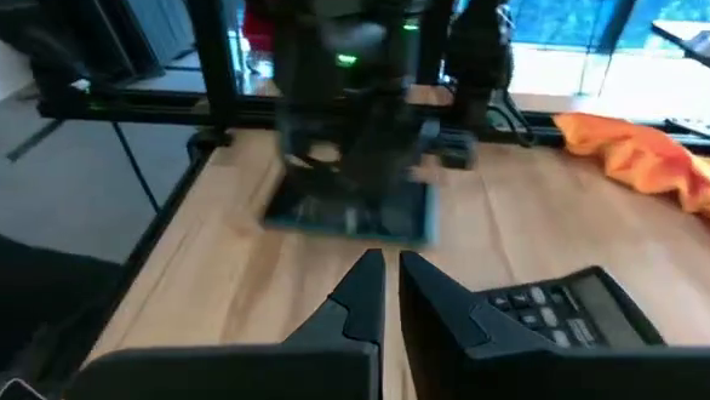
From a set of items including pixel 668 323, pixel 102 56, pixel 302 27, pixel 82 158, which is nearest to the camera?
pixel 302 27

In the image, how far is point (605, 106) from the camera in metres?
0.68

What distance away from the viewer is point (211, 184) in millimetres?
496

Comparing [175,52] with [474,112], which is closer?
[474,112]

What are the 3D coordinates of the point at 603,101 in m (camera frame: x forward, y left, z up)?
(0.698, -0.455, 0.180)

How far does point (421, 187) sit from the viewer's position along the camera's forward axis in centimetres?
49.8

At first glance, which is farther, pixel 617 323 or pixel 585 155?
pixel 585 155

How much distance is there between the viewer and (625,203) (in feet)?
1.59

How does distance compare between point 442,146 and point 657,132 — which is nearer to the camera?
point 442,146

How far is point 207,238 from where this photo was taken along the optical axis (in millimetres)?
423

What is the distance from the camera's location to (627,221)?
1.495 ft

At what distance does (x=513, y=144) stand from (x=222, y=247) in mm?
438

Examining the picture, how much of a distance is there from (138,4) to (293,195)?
96.93 inches

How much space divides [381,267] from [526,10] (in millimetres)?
3630

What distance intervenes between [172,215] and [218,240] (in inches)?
2.93

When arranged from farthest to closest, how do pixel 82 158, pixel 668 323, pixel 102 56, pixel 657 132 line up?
1. pixel 102 56
2. pixel 82 158
3. pixel 657 132
4. pixel 668 323

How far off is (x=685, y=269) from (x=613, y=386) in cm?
49.0

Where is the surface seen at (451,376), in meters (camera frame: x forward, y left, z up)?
(0.061, -0.015, -0.028)

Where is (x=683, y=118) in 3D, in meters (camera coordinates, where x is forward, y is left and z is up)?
(0.612, -0.531, 0.132)

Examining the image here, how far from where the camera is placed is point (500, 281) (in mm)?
384

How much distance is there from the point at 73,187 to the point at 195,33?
1.63 metres

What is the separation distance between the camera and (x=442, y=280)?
3.30 inches

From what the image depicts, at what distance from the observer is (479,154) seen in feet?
1.85
